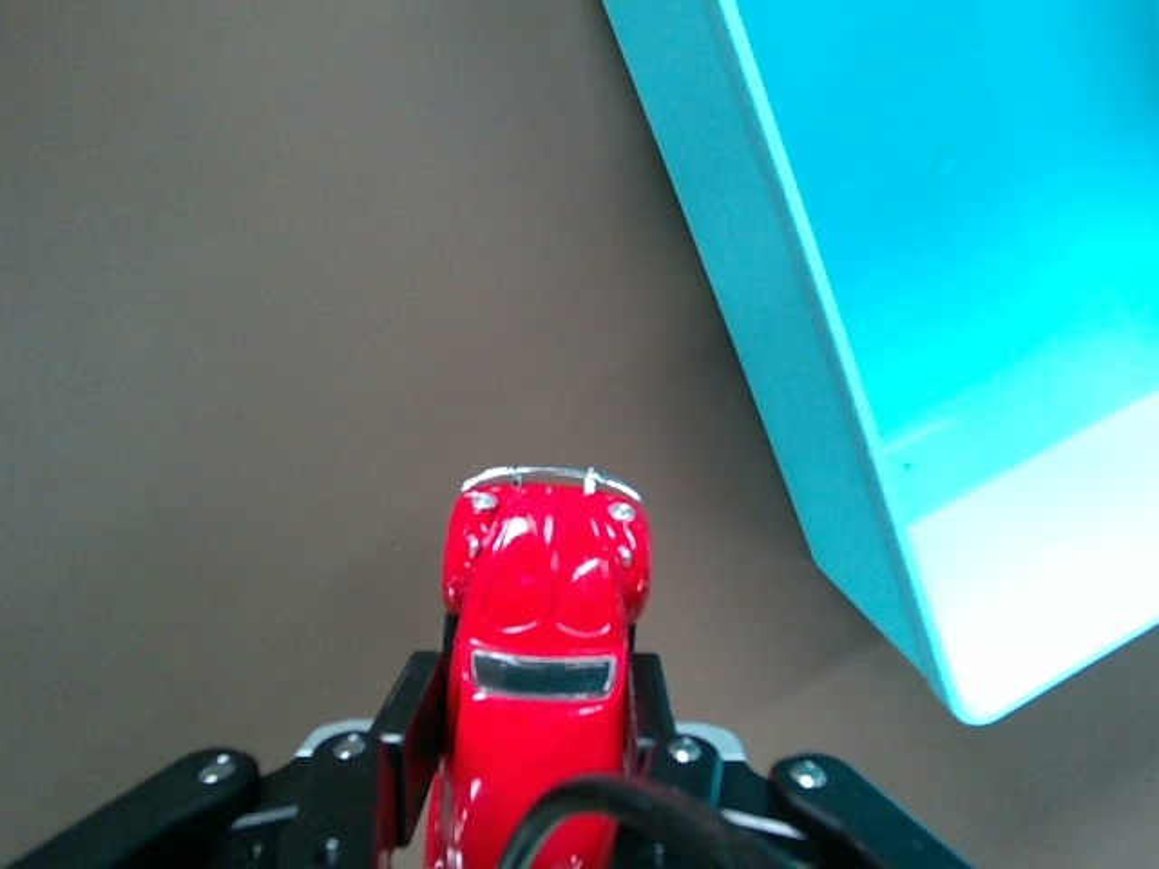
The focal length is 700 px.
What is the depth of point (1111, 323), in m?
0.315
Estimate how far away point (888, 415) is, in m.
0.298
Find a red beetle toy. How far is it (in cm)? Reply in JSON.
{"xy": [545, 569], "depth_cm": 14.4}
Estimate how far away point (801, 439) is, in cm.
24.9
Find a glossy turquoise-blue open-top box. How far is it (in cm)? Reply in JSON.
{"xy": [891, 285], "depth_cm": 28.7}
